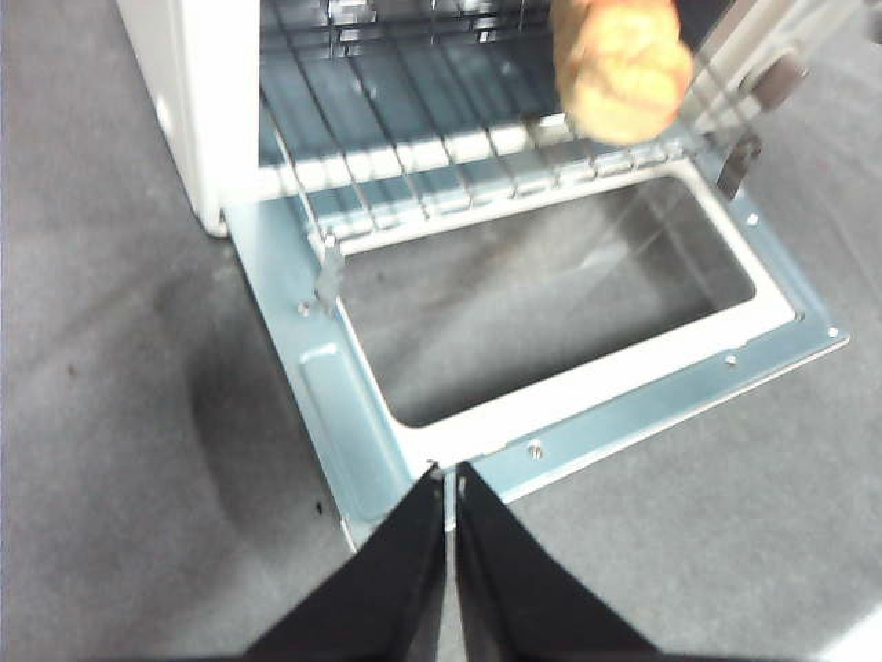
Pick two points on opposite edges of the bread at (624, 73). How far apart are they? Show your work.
Actual span ≈ 6.6 cm
Opposite edges: (556, 73), (693, 73)
Apparent span = 693 - 556 = 137 px
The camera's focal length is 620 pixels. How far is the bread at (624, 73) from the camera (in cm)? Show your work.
Depth = focal length · actual span / apparent span = 620 · 6.6 / 137 = 29.9 cm
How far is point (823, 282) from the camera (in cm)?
42.9
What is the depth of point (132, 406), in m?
0.270
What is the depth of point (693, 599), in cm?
30.1
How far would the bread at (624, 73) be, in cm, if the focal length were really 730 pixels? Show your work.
Depth = focal length · actual span / apparent span = 730 · 6.6 / 137 = 35.2 cm
